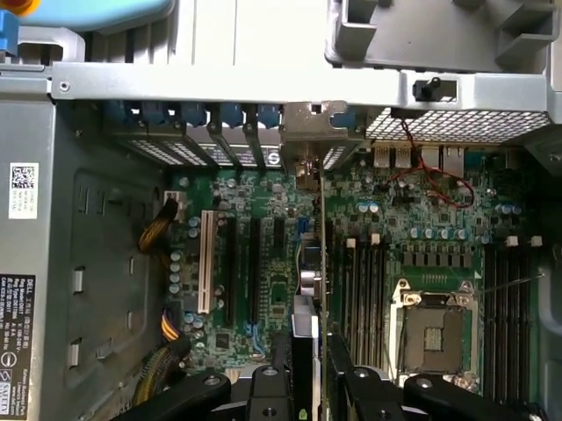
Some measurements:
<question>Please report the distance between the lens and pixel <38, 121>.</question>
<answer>Pixel <38, 121> is at a depth of 6.1 inches.</answer>
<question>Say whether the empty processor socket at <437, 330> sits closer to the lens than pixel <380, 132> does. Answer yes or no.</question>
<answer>no</answer>
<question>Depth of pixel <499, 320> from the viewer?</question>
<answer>The range from the camera to pixel <499, 320> is 11.6 inches.</answer>
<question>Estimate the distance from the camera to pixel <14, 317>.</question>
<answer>The image puts pixel <14, 317> at a depth of 6.0 inches.</answer>
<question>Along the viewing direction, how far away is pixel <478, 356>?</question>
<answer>From the lens, pixel <478, 356> is about 11.7 inches away.</answer>
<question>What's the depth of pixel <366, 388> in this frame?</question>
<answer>Pixel <366, 388> is at a depth of 3.5 inches.</answer>
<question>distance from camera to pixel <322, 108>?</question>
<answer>The camera is separated from pixel <322, 108> by 5.9 inches.</answer>
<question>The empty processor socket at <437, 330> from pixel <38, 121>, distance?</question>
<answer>The estimated distance from pixel <38, 121> to the empty processor socket at <437, 330> is 12.5 inches.</answer>
